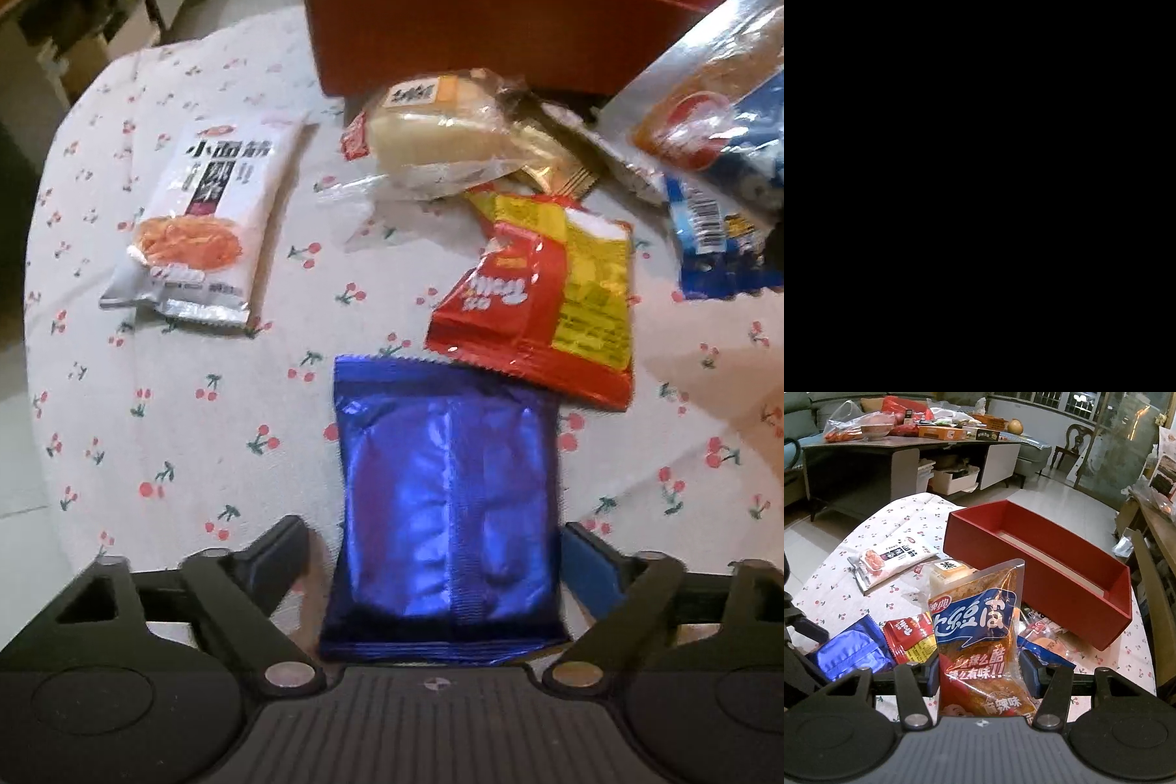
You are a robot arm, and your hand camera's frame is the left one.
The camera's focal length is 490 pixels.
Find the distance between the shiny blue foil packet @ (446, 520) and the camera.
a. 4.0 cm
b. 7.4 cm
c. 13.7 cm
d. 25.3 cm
c. 13.7 cm

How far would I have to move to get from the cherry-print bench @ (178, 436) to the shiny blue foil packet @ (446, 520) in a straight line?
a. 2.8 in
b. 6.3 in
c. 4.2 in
c. 4.2 in

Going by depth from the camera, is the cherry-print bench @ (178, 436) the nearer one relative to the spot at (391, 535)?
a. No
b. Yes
a. No

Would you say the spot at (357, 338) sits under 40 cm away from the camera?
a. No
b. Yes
b. Yes

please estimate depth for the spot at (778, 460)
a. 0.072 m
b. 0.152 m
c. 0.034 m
b. 0.152 m

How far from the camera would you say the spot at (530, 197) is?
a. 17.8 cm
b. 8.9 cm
a. 17.8 cm

